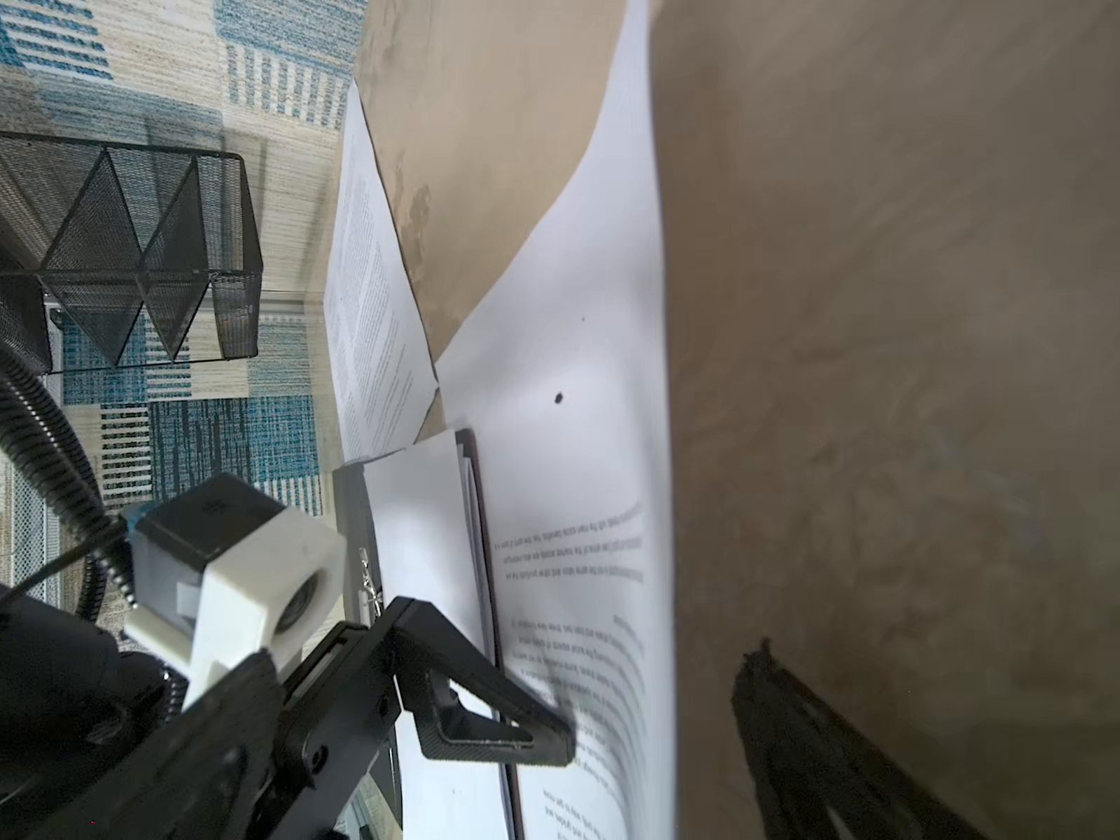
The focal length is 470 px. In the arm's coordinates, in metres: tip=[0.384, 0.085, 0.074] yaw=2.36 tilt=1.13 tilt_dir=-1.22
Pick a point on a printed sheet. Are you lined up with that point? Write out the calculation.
Printed sheet: pixel (570, 436)
Where the gripper would land if lowered straight down: (702, 615)
Error right in the picture ≈ -0.054 m
Error up in the picture ≈ 0.039 m
Picture right, in the arm's axes = (cos(yaw), sin(yaw)) = (cos(2.36), sin(2.36)) = (-0.710, 0.704)
Picture up, in the arm's axes = (-sin(yaw), cos(yaw)) = (-0.704, -0.710)
Move = error right × picture right + error up × picture up = -0.054 × (-0.710, 0.704) + 0.039 × (-0.704, -0.710) = (0.011, -0.066) m
Target = tip + move = (0.384, 0.085) + (0.011, -0.066) = (0.395, 0.019) m
Length of the move = √(0.011² + (-0.066)²) = 0.067 m
Lined up (within 0.02 m)? 0.067 ≥ 0.02, so no
